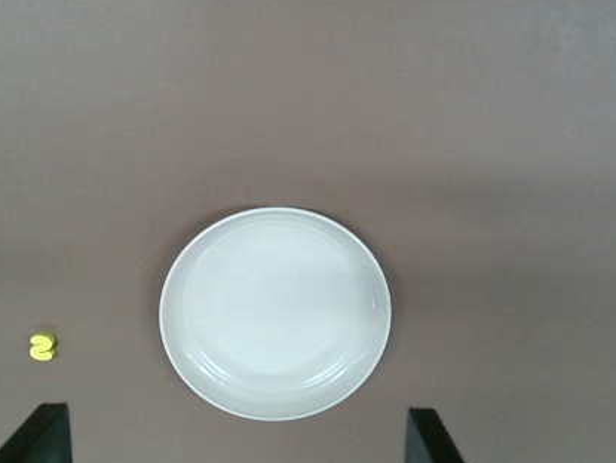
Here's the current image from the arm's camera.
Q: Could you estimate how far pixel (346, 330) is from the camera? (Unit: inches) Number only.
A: 20.5
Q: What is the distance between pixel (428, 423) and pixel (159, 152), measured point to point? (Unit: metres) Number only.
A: 0.382
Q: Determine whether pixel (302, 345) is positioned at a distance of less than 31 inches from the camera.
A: yes
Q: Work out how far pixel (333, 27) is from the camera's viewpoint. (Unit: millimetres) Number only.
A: 453
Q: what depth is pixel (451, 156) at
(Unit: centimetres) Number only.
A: 49.0
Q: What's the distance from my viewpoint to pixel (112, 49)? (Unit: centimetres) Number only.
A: 44.4
